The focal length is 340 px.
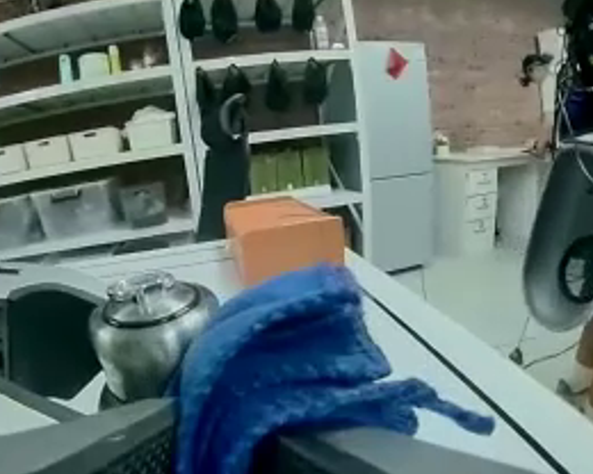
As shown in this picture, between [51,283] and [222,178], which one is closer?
[51,283]

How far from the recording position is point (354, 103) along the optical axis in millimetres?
1985

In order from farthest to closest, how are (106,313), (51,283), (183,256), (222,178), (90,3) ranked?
1. (90,3)
2. (222,178)
3. (183,256)
4. (51,283)
5. (106,313)

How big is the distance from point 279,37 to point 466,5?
1.958m

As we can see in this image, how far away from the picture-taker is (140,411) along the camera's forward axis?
0.267ft

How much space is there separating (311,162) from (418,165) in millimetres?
709

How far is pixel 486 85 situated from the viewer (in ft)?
9.918

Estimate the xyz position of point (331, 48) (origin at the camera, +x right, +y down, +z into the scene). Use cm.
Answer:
(23.4, -107.6, 186.1)

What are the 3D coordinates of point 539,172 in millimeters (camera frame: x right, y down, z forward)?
(2051, -523, 2676)

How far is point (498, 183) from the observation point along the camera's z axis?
2.859m

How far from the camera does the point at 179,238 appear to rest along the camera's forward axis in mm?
1855

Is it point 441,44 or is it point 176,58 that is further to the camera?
point 441,44

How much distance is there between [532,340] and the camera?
5.329 feet

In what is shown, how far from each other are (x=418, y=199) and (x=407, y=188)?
0.415 feet

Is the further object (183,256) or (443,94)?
(443,94)

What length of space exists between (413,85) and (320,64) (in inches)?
27.43

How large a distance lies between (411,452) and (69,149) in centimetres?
199.5

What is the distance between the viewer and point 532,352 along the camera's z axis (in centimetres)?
154.5

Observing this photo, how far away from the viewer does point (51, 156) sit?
4.995 feet

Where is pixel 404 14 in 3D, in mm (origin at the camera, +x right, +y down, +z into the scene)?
(983, -1859, 2641)

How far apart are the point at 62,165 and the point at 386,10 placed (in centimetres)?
272.6

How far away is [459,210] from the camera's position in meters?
2.504

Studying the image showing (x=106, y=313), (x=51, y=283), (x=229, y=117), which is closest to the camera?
(x=106, y=313)
